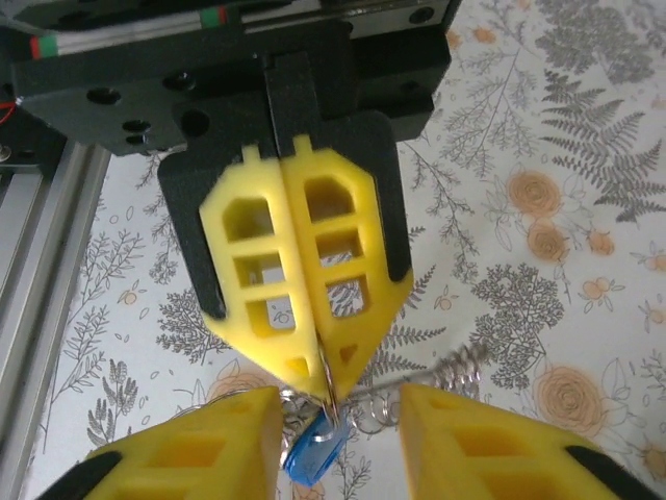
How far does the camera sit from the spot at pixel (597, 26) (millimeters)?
391mm.
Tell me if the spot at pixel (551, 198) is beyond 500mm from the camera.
No.
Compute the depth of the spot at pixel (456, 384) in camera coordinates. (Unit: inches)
9.6in.
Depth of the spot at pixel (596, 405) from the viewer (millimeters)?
241mm.
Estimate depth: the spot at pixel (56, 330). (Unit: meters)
0.251m.
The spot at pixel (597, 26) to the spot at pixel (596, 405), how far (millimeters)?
359mm.
